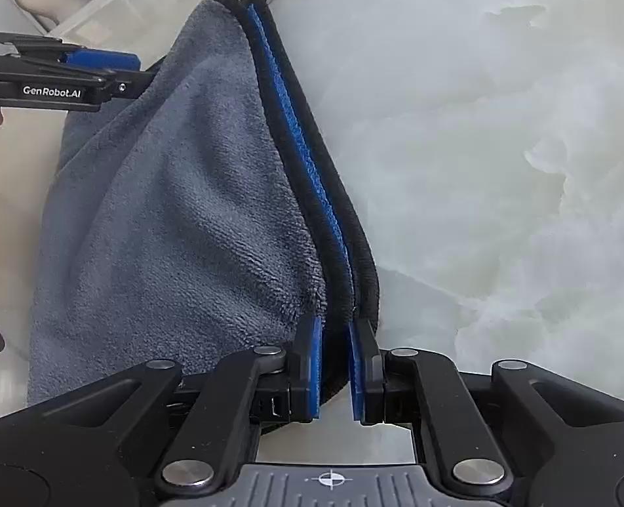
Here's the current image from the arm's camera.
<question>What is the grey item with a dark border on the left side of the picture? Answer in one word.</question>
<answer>Cloth</answer>
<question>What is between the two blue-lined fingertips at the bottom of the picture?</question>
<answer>The dark edge of the grey cloth is between the fingertips.</answer>
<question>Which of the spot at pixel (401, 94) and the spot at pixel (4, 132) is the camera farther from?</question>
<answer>The spot at pixel (4, 132).</answer>
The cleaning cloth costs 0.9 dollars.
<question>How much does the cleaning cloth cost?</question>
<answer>The cleaning cloth costs 0.9 dollars.</answer>
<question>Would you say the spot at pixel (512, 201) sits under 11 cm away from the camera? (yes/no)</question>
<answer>No.</answer>
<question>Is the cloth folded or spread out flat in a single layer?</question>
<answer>Folded over</answer>
